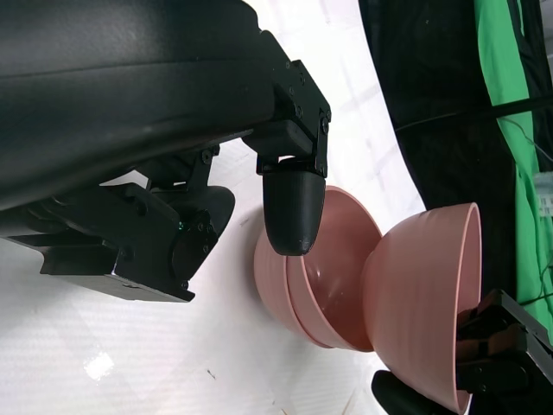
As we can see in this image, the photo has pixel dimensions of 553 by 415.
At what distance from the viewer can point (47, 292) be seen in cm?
17.2

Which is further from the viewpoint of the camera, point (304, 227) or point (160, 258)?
point (304, 227)

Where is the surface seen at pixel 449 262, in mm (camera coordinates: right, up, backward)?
(84, -27, -170)

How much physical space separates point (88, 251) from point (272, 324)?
8.66 inches

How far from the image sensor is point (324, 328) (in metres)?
0.211

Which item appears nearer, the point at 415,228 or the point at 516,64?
the point at 415,228

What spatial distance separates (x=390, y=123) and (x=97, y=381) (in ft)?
1.580

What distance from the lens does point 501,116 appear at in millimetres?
681

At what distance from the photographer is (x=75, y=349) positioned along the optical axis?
0.585 feet

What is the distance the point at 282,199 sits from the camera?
13.2cm

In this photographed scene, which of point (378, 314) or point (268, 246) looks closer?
point (378, 314)

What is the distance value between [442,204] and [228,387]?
74.9 cm

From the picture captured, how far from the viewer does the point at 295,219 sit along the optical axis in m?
0.129

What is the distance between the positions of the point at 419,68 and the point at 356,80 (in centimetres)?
36.1

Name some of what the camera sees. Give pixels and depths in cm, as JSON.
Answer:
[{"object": "tilted bowl", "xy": [423, 303], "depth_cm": 17.4}]

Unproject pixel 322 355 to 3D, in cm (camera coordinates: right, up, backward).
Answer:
(4.1, -14.5, -33.3)

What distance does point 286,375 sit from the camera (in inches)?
11.54

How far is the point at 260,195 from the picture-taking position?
294mm
